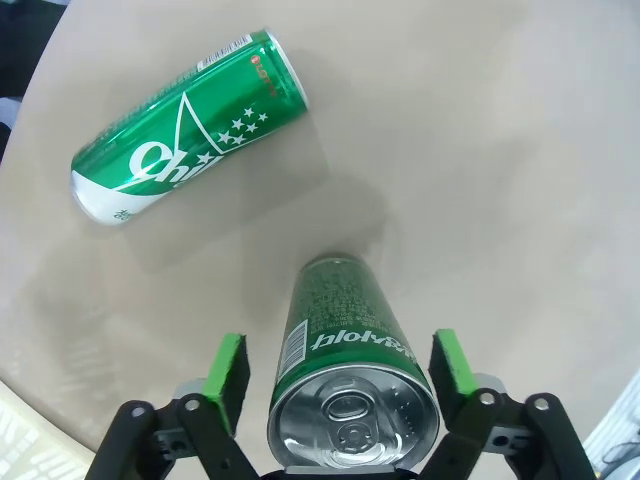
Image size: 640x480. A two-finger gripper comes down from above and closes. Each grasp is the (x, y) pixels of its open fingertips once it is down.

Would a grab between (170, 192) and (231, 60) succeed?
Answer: No

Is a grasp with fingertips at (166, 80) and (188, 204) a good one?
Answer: Yes

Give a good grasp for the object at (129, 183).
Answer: [[160, 83], [213, 190]]

